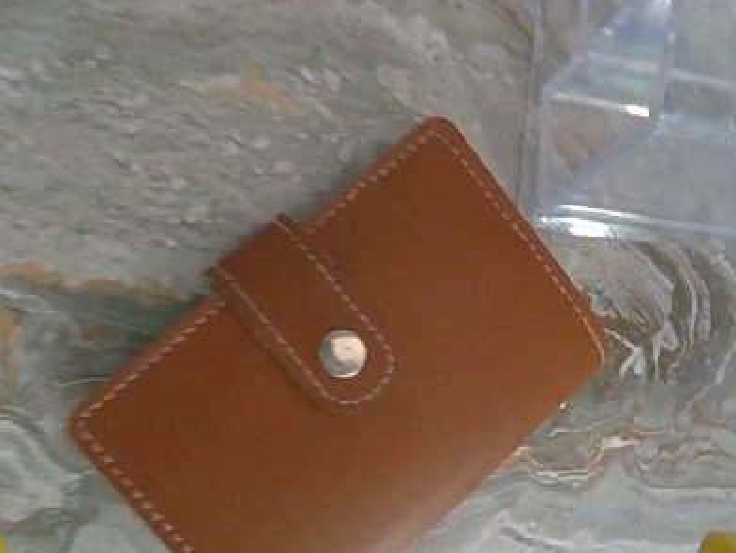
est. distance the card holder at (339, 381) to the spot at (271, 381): 1.4 cm.
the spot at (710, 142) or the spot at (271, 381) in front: The spot at (271, 381).
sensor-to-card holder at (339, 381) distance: 15.2 cm.
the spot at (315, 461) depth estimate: 15.3 cm.
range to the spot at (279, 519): 15.1 cm.
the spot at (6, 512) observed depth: 15.7 cm.
